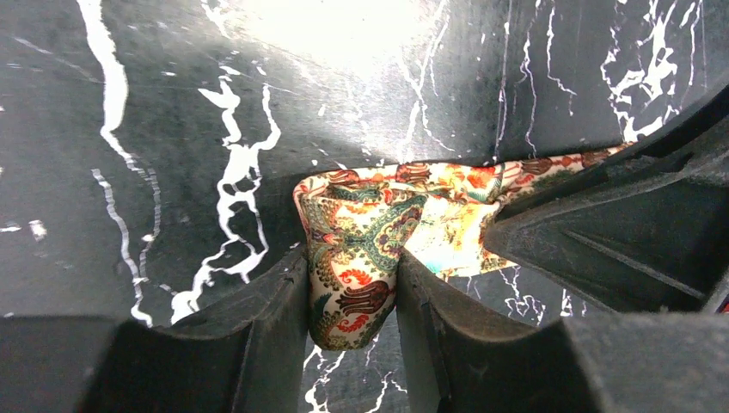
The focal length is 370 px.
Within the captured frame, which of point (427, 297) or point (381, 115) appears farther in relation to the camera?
point (381, 115)

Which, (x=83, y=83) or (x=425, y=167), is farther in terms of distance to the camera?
(x=425, y=167)

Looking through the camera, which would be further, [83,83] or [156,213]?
[156,213]

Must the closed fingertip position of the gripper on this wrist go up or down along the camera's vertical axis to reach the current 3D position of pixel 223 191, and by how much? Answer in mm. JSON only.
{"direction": "up", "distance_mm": 25}

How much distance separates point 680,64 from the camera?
198 millimetres

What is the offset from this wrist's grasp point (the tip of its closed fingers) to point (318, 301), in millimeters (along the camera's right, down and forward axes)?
(-11, 13, -23)

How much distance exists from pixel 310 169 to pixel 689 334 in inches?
5.50

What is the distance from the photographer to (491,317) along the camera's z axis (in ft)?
0.25

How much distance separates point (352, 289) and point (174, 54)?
104mm

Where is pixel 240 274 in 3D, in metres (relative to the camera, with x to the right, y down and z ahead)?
(-0.053, 0.029, 0.167)

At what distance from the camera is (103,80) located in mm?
128

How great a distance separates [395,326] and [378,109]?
0.12 meters

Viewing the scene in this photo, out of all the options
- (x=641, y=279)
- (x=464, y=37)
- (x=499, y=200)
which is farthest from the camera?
(x=499, y=200)

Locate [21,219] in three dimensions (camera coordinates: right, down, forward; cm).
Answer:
(-12.4, 0.4, 13.5)

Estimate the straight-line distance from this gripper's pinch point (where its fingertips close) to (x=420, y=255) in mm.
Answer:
36

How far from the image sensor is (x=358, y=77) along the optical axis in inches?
6.01

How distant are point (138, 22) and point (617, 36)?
0.21m

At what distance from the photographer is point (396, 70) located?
0.512 feet

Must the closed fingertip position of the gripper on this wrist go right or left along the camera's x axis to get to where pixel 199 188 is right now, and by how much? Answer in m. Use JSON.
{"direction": "left", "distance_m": 0.061}

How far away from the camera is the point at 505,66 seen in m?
0.17

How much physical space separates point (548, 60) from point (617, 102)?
53mm

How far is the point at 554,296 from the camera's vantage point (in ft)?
0.76

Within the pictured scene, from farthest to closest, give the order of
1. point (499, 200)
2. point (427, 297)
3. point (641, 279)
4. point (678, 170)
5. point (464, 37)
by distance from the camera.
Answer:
point (499, 200)
point (464, 37)
point (641, 279)
point (678, 170)
point (427, 297)

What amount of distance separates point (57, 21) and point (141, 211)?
0.07 metres

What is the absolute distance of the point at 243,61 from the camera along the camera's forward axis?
0.454 ft

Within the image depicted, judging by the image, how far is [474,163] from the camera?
0.598 feet

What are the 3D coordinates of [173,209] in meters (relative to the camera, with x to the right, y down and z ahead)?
(-0.075, 0.000, 0.149)
